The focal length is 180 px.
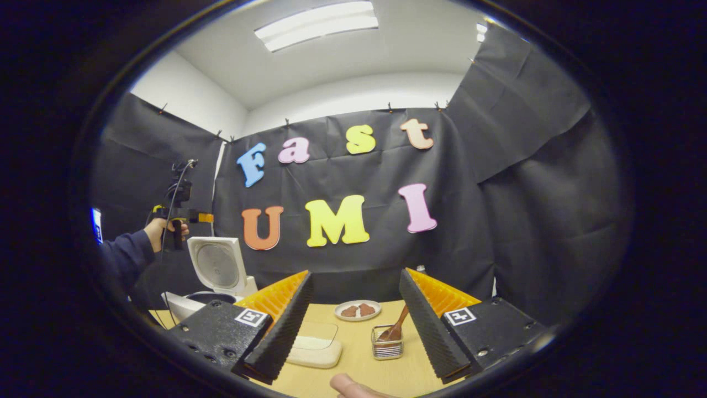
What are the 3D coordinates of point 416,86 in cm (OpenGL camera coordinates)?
(79.3, 167.8, -171.4)

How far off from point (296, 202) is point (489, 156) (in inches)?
48.11

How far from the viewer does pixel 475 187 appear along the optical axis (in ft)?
3.01

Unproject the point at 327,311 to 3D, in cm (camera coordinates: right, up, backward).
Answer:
(-12.2, -57.3, -67.1)

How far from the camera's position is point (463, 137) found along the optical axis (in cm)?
101.8

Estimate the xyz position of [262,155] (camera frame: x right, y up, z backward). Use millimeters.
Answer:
(-722, 416, -1225)

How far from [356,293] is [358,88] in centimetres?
239.9

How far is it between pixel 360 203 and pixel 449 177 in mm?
596

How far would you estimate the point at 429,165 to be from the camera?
1.03 metres

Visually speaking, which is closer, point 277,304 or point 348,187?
point 277,304

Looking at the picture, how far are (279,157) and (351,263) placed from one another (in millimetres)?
968

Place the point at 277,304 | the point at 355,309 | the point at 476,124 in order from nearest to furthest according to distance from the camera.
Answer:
1. the point at 277,304
2. the point at 355,309
3. the point at 476,124

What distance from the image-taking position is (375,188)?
1061mm

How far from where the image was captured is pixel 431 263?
0.85 metres

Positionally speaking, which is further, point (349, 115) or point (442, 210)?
point (349, 115)

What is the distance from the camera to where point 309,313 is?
2.111 feet

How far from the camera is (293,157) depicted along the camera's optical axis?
1.19m

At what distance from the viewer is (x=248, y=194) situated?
1.11 metres

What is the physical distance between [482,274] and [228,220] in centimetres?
168.3

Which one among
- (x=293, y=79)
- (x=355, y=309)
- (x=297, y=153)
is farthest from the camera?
(x=293, y=79)

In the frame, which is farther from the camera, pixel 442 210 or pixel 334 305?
pixel 442 210

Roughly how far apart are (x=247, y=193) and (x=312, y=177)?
51.2cm

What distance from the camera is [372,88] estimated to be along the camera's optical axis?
1.77m
